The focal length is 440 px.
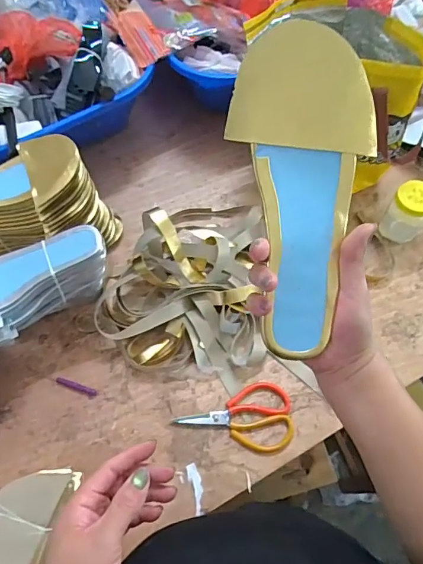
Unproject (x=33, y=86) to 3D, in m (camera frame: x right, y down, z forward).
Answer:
(-0.347, -0.382, 0.850)

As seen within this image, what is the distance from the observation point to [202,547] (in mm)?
342

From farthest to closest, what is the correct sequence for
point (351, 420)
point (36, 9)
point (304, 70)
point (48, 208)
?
point (36, 9)
point (48, 208)
point (351, 420)
point (304, 70)

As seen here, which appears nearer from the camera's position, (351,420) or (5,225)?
(351,420)

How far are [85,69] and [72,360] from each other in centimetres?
53.2

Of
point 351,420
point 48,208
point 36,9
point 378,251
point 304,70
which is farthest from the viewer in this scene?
point 36,9

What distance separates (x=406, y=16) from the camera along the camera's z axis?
3.701 feet

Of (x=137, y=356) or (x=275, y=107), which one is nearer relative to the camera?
(x=275, y=107)

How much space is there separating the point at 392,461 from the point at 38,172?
0.642 meters

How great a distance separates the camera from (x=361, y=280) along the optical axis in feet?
1.160

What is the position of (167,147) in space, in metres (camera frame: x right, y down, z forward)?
(-0.099, -0.306, 0.995)

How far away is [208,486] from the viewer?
26.57 inches

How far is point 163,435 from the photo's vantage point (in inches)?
27.66

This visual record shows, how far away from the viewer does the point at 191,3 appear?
928 millimetres

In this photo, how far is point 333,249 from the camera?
0.363 metres

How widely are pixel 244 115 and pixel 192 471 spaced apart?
0.545m

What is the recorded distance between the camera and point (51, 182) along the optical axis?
0.710 metres

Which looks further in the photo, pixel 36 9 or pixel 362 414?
pixel 36 9

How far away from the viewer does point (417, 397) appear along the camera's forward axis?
1.019 metres

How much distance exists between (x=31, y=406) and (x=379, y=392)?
1.914 feet

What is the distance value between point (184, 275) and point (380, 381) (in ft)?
1.504

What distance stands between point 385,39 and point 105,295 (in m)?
0.700

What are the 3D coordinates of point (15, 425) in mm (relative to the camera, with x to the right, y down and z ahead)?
(-319, 233, 711)
